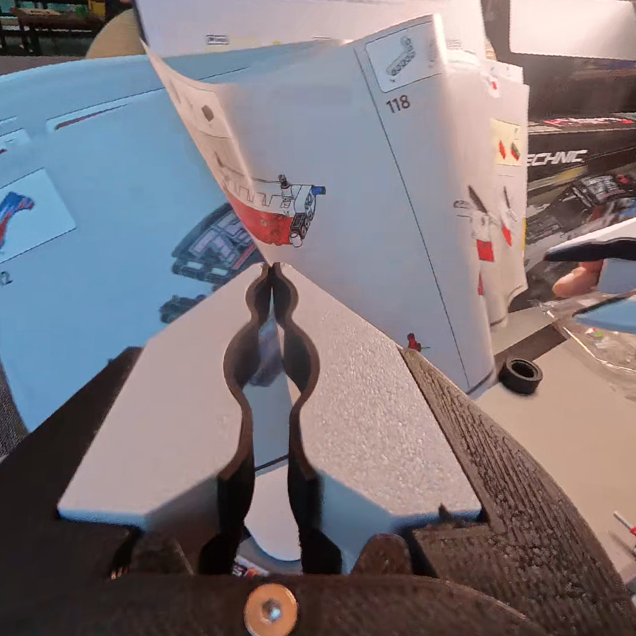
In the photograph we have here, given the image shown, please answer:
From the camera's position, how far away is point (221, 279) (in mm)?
225

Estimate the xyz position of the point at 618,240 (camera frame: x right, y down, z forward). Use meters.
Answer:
(0.162, -0.044, 0.264)

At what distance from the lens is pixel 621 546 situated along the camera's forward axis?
42.3cm

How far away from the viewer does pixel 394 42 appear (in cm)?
22.4

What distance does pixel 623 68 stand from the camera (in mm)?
541

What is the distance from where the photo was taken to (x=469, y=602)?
5.4 centimetres

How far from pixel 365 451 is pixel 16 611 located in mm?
52

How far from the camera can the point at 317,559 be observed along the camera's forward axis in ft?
1.164

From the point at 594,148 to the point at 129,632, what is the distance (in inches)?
25.64

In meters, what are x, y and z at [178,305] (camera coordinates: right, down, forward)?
(-0.073, -0.007, 0.220)

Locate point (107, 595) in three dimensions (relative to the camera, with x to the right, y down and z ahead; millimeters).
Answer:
(-25, 32, 50)

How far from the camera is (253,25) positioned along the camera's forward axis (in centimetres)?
23.5

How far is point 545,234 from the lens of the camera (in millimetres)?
607

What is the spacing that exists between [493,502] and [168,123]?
0.656 ft

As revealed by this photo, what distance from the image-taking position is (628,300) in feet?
0.799
